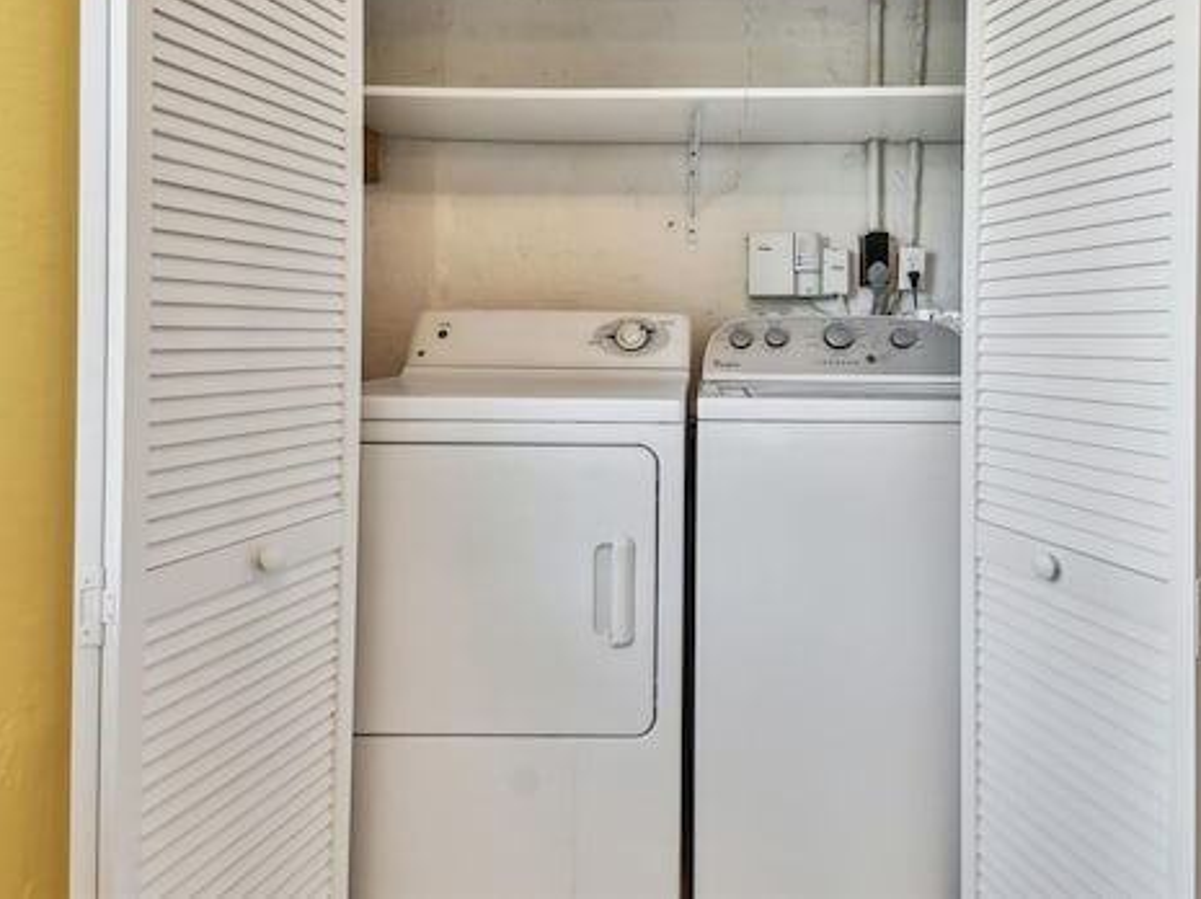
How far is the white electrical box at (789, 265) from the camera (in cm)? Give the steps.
Endpoints: (746, 265), (823, 265)
True size ≈ 18.3 cm
Apparent size = 823 − 746 = 77 px
Focal length ≈ 870 px
Distance from the camera = focal length × true size / apparent size = 870 × 18.3 / 77 = 206.8 cm
